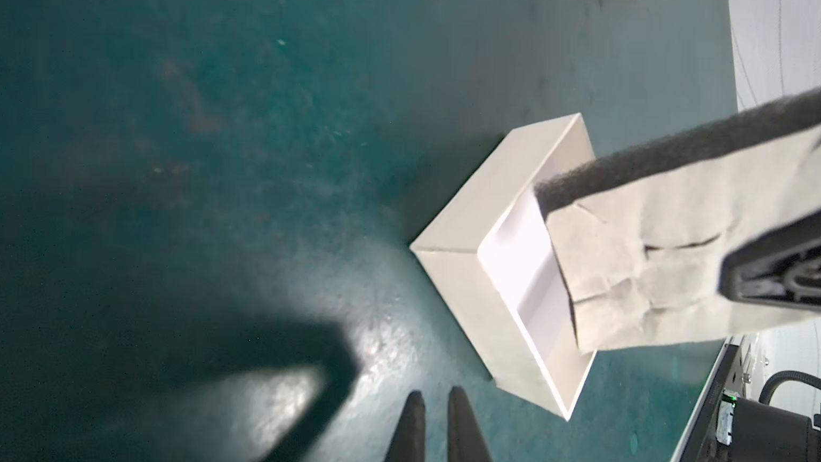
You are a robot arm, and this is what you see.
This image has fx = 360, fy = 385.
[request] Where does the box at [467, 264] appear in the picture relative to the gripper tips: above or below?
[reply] Above.
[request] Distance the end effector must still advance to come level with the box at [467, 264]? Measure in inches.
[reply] Approx. 0.9 in.
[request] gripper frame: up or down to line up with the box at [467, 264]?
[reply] Up.
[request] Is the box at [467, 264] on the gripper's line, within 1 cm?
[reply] No.
